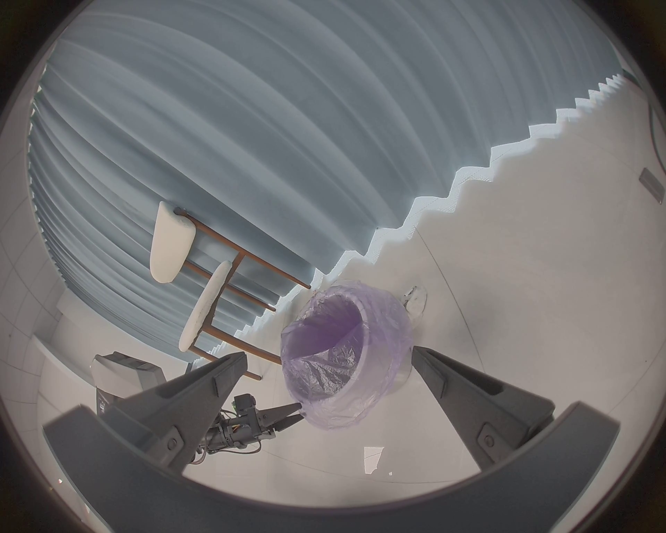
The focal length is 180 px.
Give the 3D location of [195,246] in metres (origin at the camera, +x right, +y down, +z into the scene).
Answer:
(-0.683, -0.107, 0.764)

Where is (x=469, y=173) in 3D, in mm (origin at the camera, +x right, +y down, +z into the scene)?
(516, -351, 519)

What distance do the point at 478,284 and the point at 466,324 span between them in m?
0.105

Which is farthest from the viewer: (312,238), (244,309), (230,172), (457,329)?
(244,309)

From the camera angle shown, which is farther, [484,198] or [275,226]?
[275,226]

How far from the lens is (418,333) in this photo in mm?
424

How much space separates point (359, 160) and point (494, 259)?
0.457 m

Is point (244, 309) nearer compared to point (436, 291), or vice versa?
point (436, 291)

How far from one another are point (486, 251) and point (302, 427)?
79.8 cm

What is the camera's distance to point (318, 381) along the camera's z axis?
10.77 inches

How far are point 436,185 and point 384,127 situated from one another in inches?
9.77

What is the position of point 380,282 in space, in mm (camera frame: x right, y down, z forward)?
(169, 51, 616)

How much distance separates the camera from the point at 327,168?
534 millimetres

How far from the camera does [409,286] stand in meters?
0.519

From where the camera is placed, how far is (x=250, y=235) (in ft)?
2.397

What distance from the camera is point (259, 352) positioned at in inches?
21.77

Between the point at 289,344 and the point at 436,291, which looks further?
the point at 436,291

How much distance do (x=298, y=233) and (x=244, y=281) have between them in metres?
0.468

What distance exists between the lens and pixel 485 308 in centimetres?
32.8

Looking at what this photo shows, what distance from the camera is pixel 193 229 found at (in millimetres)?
604

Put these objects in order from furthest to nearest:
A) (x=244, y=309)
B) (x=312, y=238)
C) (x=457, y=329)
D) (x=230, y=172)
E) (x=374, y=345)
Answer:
(x=244, y=309)
(x=312, y=238)
(x=230, y=172)
(x=457, y=329)
(x=374, y=345)

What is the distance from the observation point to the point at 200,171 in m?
0.484

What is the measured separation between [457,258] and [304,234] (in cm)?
55.6
